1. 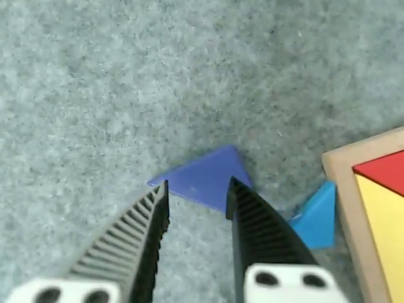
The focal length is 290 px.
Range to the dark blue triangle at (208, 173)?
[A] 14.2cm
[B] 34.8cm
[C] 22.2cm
[A]
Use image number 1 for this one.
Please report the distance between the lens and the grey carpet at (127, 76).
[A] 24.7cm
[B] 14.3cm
[B]
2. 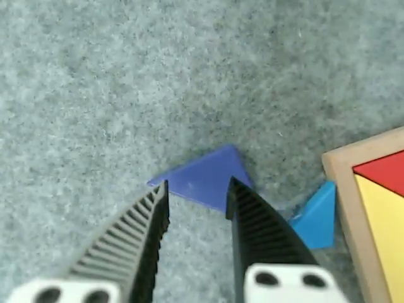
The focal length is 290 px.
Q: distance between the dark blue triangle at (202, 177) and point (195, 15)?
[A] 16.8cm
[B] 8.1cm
[B]
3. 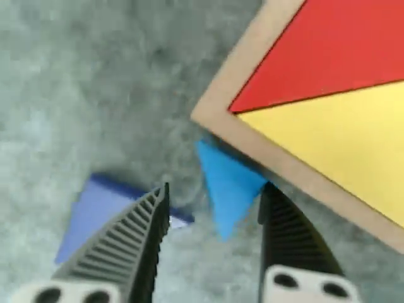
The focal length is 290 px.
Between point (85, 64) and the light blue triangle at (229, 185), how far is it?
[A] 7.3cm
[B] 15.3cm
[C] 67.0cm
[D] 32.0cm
[A]
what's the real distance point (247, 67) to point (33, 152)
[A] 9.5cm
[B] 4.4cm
[A]
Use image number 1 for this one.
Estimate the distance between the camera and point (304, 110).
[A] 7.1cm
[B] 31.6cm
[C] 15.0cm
[C]
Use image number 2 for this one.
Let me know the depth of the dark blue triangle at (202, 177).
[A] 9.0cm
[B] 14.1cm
[B]
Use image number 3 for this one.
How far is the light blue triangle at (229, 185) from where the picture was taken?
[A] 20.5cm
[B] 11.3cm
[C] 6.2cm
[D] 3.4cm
[B]
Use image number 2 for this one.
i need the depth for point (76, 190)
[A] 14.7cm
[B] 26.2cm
[A]
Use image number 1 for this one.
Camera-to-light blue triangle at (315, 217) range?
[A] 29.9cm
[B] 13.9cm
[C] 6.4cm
[B]
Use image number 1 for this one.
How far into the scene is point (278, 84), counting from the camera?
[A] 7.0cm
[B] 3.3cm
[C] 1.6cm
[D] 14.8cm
[D]
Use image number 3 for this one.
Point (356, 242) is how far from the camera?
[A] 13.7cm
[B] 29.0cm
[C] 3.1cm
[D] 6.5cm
[A]
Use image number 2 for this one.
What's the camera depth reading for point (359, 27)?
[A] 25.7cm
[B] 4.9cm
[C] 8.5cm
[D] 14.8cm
[D]
